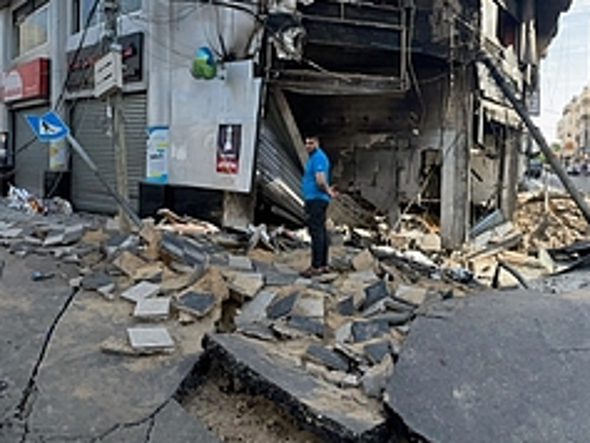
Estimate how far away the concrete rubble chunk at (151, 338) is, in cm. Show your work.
Opposite edges: (127, 339), (174, 338)
Actual size: about 38.3 cm
Apparent size = sqrt((174 - 127)^2 + (339 - 338)^2) = 47 px
Focal length: about 580 px
Depth = focal length * actual size / apparent size = 580 * 38.3 / 47 = 472.6 cm
